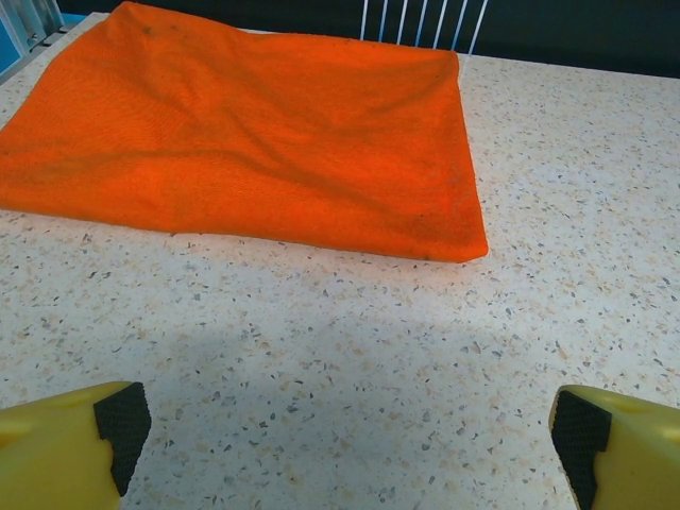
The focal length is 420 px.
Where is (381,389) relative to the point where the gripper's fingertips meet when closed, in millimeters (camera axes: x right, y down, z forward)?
(16, 21, 77)

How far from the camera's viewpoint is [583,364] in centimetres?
18.6

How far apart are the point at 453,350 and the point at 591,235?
4.96 inches

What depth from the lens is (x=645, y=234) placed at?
247 millimetres

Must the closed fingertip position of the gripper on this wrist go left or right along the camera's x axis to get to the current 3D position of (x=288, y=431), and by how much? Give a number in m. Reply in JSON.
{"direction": "left", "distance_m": 0.021}

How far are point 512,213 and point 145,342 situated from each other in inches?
8.32

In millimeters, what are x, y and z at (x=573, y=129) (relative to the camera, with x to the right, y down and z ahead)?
(183, -99, 322)

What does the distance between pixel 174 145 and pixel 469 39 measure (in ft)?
1.036

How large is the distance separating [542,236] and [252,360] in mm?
176

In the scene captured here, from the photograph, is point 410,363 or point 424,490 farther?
point 410,363

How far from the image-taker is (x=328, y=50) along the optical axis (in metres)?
0.329

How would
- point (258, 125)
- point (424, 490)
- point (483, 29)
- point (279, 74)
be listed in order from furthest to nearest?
point (483, 29) > point (279, 74) > point (258, 125) > point (424, 490)

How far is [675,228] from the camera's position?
0.831ft

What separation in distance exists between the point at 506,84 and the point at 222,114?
0.819 feet

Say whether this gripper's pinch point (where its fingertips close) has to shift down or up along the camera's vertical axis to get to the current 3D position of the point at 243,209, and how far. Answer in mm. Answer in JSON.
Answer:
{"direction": "up", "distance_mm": 56}

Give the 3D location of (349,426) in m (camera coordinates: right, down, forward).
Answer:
(0.004, 0.067, 0.160)

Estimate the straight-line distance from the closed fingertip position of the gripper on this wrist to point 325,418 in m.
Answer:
0.075

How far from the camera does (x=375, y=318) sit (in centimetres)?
19.3

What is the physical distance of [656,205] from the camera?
0.876 ft

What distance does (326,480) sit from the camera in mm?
147

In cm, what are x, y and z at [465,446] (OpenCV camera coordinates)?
(4.9, 7.4, 15.8)

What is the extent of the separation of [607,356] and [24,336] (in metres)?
0.258

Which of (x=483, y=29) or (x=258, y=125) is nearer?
(x=258, y=125)

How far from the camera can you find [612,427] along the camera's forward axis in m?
0.073

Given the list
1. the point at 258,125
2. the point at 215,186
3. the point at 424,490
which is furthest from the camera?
the point at 258,125

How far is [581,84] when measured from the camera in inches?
14.82

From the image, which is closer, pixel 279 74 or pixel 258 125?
pixel 258 125
